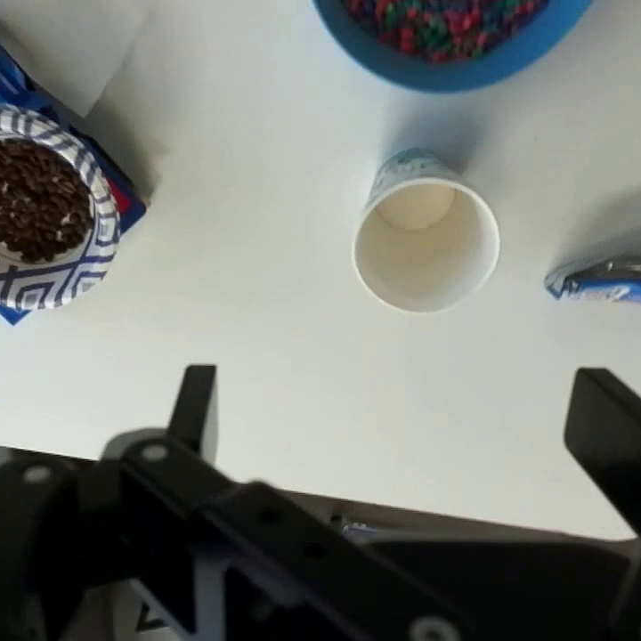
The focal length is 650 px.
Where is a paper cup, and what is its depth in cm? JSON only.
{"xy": [426, 263], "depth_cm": 46.4}
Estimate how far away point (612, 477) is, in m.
0.14
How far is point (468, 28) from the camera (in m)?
0.41
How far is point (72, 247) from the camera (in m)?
0.51
